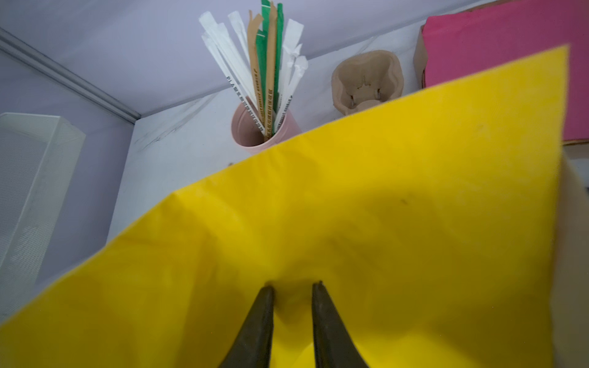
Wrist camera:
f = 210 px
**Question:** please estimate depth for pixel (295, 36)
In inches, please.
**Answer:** 7.9 inches

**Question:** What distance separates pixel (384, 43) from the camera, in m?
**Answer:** 0.398 meters

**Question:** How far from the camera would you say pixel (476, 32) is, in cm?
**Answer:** 29.5 centimeters

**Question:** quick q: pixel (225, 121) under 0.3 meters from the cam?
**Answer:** No

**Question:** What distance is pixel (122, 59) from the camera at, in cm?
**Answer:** 48.4 centimeters

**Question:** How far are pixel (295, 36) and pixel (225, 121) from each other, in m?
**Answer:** 0.331 meters

